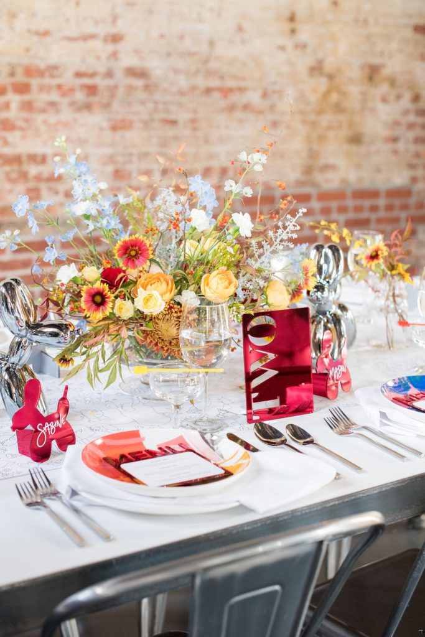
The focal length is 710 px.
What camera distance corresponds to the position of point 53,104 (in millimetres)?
3084

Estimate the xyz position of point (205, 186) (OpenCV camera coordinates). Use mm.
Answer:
(-15, -282, 1513)

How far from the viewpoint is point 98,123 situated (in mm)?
3201

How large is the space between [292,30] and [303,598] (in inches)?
130

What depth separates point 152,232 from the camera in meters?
1.50

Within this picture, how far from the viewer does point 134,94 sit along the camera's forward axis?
3.26m

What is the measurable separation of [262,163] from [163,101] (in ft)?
6.46

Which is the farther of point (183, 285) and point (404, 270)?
point (404, 270)

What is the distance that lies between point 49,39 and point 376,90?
1905 millimetres

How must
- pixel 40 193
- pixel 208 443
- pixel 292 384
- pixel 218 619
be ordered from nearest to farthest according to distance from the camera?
1. pixel 218 619
2. pixel 208 443
3. pixel 292 384
4. pixel 40 193

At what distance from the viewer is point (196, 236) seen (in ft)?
5.09

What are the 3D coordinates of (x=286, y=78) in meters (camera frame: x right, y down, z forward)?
(0.38, -1.24, 3.68)

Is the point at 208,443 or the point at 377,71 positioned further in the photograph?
the point at 377,71

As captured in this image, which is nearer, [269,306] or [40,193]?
[269,306]

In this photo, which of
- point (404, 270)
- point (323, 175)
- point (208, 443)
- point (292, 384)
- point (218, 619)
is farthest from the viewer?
point (323, 175)

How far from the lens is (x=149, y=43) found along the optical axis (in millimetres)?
3246

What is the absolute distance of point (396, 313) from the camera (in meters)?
1.99

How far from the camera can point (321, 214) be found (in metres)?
3.97

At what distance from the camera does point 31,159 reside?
10.1 feet

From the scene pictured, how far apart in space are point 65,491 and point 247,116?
113 inches

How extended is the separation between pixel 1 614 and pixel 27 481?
281 millimetres

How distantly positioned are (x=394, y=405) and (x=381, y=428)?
73mm

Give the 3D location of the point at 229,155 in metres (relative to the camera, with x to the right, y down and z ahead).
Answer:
(0.08, -0.82, 3.58)
